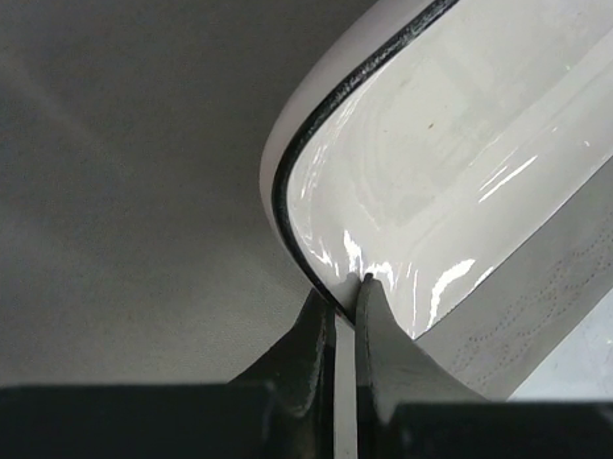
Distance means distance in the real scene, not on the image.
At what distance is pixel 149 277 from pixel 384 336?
0.275ft

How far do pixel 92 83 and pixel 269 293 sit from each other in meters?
0.085

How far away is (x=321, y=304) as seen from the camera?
120 millimetres

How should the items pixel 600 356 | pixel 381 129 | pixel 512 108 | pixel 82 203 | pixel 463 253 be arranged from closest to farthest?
1. pixel 82 203
2. pixel 381 129
3. pixel 512 108
4. pixel 463 253
5. pixel 600 356

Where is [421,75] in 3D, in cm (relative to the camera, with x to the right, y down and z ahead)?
(3.6, -4.9, 16.1)

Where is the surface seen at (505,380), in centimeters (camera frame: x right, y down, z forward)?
(10.8, 8.2, 27.2)

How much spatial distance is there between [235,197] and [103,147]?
39mm

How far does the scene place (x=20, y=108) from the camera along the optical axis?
0.405 ft

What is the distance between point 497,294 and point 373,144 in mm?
117

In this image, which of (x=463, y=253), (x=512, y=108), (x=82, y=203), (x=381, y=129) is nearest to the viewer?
(x=82, y=203)

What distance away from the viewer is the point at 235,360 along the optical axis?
0.603 feet

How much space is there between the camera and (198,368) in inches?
7.01

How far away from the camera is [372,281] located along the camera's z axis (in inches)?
5.55

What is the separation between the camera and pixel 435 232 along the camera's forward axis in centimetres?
19.4

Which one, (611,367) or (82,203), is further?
(611,367)

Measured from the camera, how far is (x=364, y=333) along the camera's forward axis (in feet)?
0.331

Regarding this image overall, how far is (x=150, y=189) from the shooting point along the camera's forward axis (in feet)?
0.474

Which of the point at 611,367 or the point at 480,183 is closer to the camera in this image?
the point at 480,183

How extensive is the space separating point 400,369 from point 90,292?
0.101 meters

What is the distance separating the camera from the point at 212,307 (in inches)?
6.68

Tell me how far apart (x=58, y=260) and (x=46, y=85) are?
46mm

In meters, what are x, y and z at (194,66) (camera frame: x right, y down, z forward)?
(-0.028, -0.042, 0.135)

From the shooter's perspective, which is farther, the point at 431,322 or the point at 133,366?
the point at 431,322
